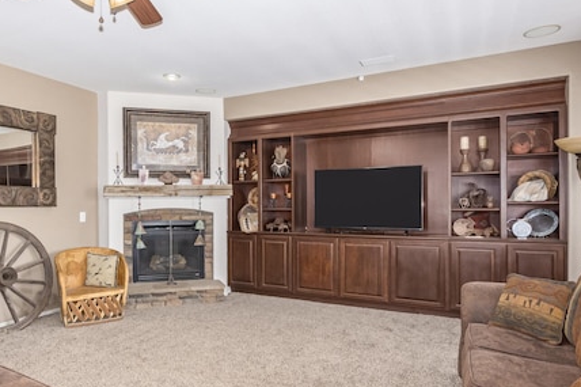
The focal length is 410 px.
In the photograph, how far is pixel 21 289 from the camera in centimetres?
399

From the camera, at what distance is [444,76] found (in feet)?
14.9

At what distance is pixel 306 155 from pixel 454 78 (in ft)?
6.43

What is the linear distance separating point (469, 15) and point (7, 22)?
3.59m

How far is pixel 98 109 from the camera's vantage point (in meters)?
5.00

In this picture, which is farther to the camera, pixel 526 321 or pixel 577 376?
pixel 526 321

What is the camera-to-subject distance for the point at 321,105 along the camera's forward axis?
5.08m

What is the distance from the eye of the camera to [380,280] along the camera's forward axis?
15.7 feet

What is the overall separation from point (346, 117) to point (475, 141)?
1430mm

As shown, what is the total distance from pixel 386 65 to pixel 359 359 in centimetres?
295

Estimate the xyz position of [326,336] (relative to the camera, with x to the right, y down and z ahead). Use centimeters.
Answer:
(31, 128, 373)

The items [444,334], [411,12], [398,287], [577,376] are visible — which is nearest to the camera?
[577,376]

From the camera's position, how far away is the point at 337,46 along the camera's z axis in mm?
3927

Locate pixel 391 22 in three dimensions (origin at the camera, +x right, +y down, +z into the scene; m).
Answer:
(0.78, -1.36, 3.45)

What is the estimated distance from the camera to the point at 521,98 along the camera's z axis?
14.5 ft

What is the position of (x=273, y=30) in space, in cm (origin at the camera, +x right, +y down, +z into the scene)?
(-16, -136, 348)

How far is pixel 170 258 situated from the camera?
5.20 metres

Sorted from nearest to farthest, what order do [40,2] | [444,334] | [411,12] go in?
[40,2], [411,12], [444,334]

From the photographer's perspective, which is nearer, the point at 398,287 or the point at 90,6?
the point at 90,6

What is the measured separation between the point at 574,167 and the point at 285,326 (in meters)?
3.03

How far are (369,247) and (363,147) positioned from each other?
1294 mm

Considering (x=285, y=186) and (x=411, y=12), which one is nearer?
(x=411, y=12)

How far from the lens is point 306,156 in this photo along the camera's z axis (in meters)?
5.63
